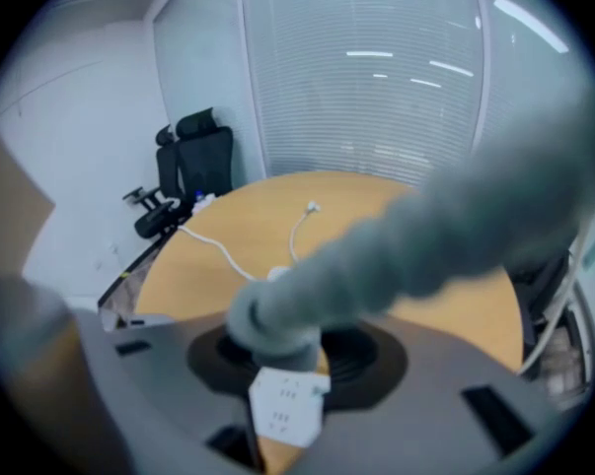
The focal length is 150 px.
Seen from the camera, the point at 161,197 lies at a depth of 124 cm.
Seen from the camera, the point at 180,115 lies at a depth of 83 cm.
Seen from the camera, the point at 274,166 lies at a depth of 86 cm.
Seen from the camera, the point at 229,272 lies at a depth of 28 cm.
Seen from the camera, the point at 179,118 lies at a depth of 86 cm.
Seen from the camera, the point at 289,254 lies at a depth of 31 cm.
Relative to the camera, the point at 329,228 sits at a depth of 37 cm.
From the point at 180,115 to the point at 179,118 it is 4 cm.
